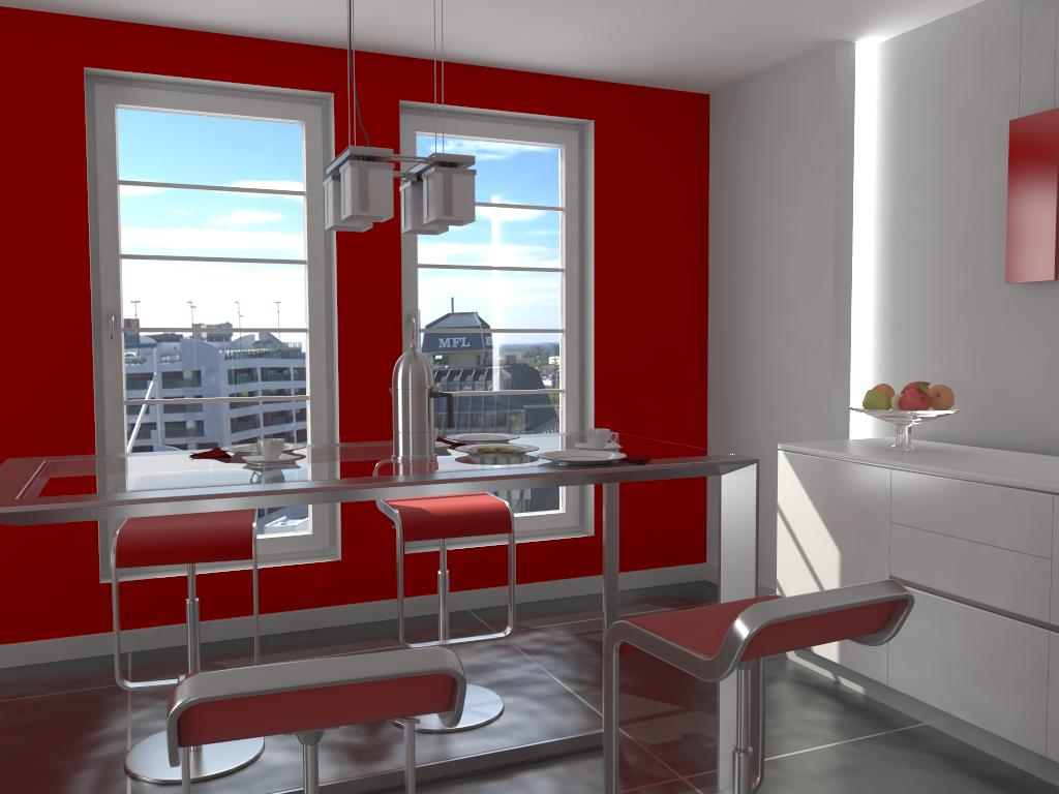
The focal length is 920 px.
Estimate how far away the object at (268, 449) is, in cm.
220.6
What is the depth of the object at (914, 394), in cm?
337.0
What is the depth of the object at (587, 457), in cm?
220.5
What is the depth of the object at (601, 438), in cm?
243.4
